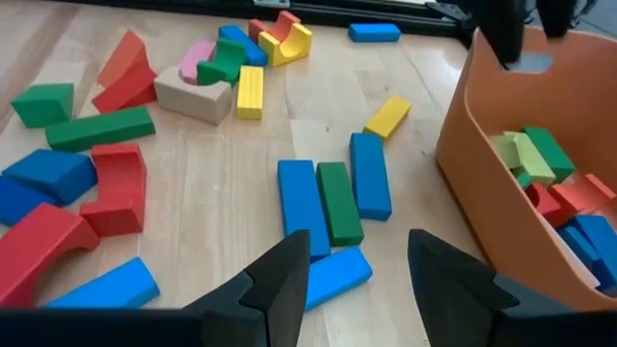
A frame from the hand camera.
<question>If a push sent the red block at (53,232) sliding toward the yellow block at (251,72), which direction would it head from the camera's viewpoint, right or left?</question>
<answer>right</answer>
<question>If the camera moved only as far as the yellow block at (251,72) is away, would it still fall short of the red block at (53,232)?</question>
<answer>no</answer>
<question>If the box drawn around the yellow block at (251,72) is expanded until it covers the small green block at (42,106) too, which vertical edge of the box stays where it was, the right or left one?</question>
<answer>right</answer>
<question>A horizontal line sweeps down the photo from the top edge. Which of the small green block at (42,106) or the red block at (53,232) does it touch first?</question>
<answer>the small green block</answer>
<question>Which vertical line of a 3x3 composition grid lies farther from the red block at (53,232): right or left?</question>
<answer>right</answer>
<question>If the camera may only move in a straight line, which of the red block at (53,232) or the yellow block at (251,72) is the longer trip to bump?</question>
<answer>the yellow block</answer>
